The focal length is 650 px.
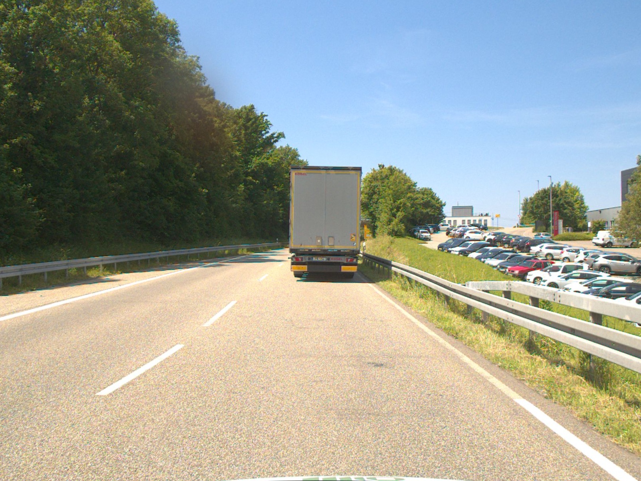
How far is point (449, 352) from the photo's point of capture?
9020mm

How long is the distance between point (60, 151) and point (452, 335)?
25940 mm

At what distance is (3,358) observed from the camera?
8.16 metres

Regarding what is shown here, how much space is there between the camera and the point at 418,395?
640cm

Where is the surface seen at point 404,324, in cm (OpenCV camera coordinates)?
(156, 148, 1199)

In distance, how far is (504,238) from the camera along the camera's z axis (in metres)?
78.6

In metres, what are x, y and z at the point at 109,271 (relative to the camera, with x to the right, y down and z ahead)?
(-9.71, 1.38, 29.69)

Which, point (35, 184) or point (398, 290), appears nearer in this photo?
point (398, 290)

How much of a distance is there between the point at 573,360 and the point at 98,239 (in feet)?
110

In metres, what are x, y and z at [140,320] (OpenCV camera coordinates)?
(-3.32, 1.42, 11.97)

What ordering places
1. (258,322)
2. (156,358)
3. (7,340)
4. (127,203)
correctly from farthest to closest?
(127,203), (258,322), (7,340), (156,358)

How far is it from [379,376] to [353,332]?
3.56 meters

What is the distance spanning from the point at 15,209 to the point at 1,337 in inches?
664

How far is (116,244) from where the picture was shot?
1648 inches

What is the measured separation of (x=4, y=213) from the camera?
82.3ft

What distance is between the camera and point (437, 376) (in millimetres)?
7345

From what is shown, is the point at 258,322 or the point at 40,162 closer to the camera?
the point at 258,322

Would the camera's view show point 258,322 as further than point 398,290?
No

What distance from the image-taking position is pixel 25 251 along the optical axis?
2967 cm

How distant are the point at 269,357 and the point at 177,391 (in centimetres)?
215

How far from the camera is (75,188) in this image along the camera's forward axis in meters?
33.0

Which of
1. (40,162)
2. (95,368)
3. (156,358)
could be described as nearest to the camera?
(95,368)

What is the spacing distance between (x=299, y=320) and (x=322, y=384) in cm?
541
